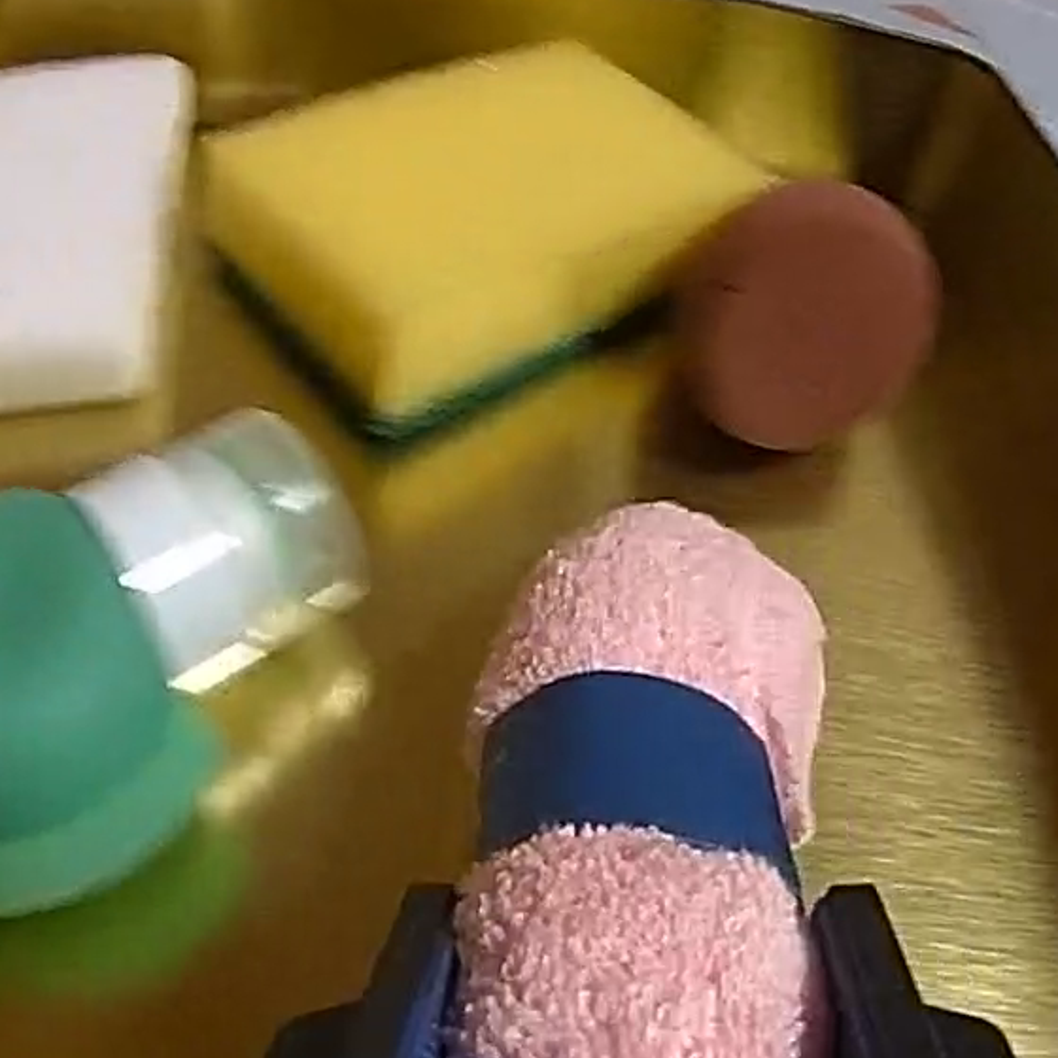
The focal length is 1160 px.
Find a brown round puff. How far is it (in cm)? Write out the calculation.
Position in the image: (813, 310)
Edge pixels: (720, 227), (887, 407)
Size in pixels = √((887 − 720)² + (407 − 227)²) = 246 px
Physical size ≈ 4.7 cm
Distance = focal length × physical size / size in pixels = 1160 × 4.7 / 246 = 22.2 cm
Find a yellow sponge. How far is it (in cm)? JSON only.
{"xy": [460, 216], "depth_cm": 20.3}
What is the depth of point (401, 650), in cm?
19.1
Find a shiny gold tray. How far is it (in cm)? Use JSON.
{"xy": [1045, 613], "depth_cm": 22.7}
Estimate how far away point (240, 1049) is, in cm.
14.9
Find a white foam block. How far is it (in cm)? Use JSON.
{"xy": [34, 263], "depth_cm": 19.6}
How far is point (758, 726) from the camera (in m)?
0.131
